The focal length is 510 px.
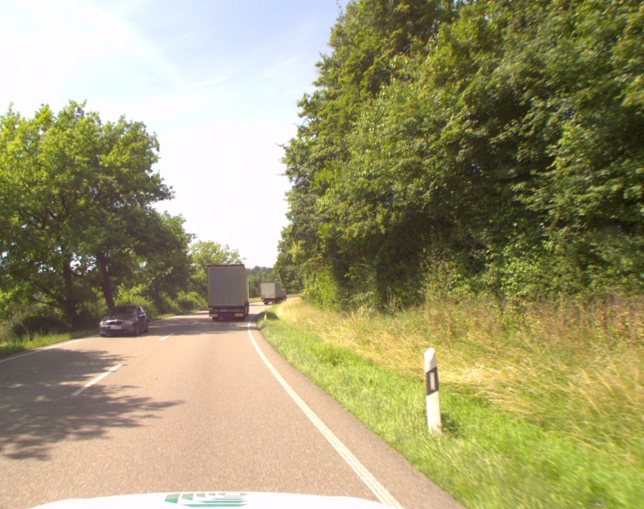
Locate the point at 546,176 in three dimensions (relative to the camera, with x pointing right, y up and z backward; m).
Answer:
(4.23, 1.48, -11.79)

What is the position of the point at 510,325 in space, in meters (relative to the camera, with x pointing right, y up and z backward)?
(3.76, -1.53, -11.97)

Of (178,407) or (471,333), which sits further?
(471,333)

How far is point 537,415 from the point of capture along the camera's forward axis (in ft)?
22.1

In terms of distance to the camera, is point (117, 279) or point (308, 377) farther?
point (117, 279)

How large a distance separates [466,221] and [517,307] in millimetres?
3283

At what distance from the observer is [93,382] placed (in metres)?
8.90

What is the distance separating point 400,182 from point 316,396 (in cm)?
774

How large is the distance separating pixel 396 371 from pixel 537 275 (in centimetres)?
365

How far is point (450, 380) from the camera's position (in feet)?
30.8

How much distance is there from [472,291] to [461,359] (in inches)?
168

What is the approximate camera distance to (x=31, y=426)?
554cm

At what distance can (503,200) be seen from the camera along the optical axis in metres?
12.8

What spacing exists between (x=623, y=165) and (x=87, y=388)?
9.05 m

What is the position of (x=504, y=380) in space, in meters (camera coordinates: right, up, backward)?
(2.41, -1.77, -7.84)

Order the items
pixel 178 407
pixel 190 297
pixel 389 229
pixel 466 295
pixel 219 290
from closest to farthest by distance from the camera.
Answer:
pixel 178 407 → pixel 466 295 → pixel 389 229 → pixel 219 290 → pixel 190 297

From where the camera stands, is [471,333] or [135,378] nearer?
[135,378]

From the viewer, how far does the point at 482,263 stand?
14.0 m

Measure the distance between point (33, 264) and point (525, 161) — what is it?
929 inches

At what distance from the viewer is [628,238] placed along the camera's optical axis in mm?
9954

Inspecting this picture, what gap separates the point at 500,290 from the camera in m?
12.8

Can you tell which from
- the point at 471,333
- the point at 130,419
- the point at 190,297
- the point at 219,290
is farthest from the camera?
the point at 190,297

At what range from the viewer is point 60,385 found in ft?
27.6
